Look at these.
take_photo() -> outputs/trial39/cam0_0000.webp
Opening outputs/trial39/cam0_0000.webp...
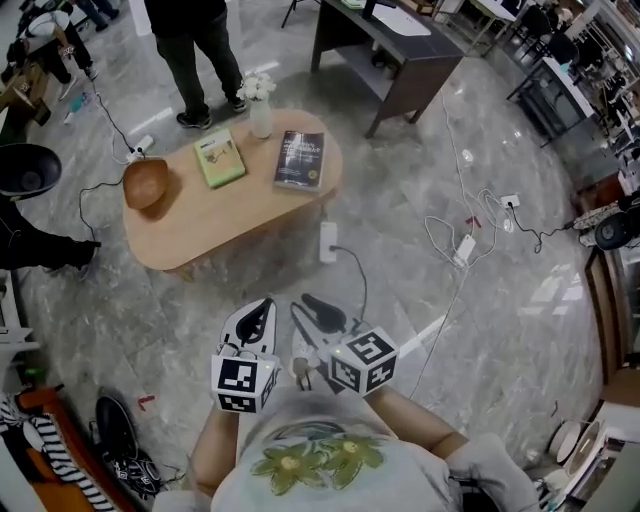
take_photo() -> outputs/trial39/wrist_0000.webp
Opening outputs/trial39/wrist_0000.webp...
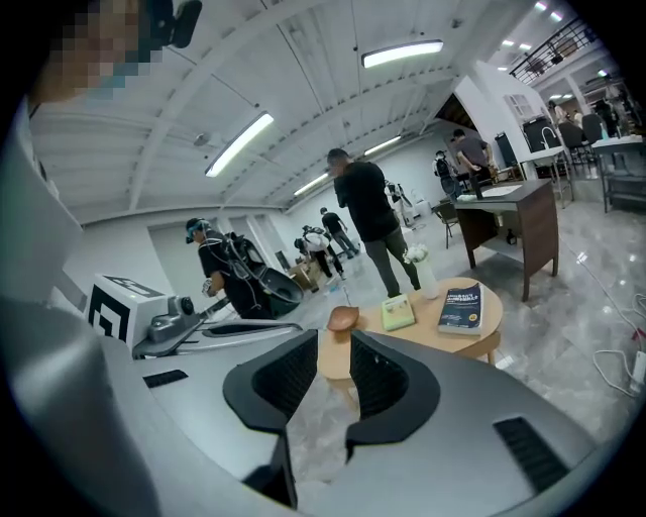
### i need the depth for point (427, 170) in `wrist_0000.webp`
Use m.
3.99 m.

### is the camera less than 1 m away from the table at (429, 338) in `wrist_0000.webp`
Yes.

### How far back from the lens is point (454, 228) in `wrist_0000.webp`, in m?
2.37 m.

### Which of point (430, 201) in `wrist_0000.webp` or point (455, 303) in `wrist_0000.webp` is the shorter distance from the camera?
Point (455, 303) in `wrist_0000.webp`.

